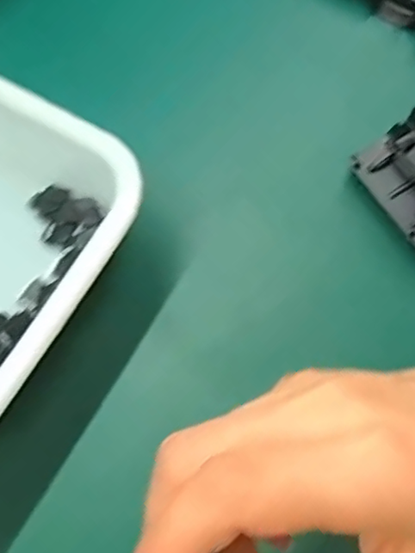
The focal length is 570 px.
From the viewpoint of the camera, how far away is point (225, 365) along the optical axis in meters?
0.33

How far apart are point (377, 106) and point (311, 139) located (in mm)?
51

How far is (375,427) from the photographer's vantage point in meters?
0.15

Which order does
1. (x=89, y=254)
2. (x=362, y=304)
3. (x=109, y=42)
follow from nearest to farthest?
(x=89, y=254)
(x=362, y=304)
(x=109, y=42)

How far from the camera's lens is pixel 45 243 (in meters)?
0.35

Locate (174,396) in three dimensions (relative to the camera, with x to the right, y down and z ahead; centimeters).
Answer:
(-1.7, 6.7, 33.1)

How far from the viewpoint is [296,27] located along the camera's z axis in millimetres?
378

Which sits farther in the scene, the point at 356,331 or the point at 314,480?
the point at 356,331

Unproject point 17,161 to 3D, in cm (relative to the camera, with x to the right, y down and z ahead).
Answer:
(-11.4, -7.2, 36.5)

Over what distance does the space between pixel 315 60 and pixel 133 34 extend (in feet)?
0.42

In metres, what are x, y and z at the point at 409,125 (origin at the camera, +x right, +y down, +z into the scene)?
(0.119, -0.089, 0.315)

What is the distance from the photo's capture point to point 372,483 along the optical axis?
0.463 feet

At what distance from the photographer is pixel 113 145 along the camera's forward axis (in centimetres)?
29.4

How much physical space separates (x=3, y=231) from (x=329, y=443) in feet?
0.88

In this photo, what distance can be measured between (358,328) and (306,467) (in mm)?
193

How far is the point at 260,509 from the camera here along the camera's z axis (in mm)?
137

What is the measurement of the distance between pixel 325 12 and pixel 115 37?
14.7cm

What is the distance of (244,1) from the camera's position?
0.39 m

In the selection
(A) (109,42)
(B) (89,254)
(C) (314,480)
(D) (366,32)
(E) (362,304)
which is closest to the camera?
(C) (314,480)

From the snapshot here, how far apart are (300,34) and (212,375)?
235mm

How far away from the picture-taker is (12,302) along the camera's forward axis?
0.34 metres

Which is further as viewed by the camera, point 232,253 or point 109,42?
point 109,42

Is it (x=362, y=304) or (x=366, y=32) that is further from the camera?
(x=366, y=32)
